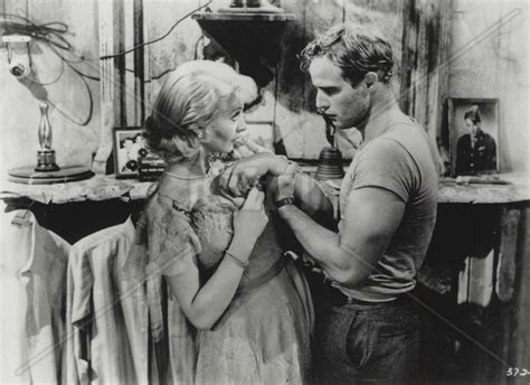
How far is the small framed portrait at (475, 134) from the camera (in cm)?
216.0
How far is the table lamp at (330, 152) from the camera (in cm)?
202.7
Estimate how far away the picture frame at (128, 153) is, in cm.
194.5
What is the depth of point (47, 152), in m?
1.91
